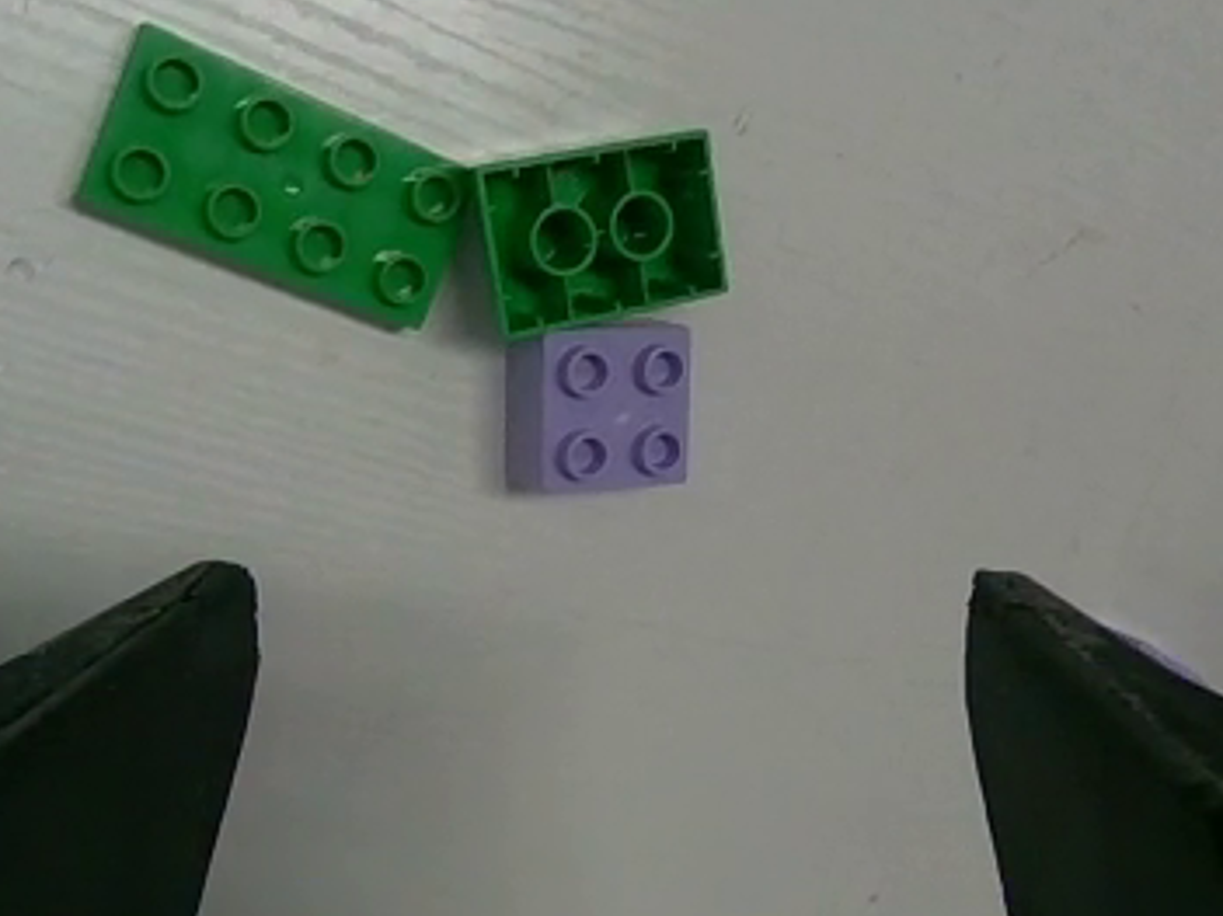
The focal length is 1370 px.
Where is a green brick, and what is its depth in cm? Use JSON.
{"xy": [597, 228], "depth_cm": 25.6}
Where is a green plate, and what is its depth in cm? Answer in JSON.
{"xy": [273, 172], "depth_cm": 23.6}
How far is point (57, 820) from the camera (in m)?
0.102
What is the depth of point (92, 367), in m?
0.237
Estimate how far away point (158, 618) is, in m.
0.124
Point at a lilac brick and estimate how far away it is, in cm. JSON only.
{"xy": [614, 402], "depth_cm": 26.2}
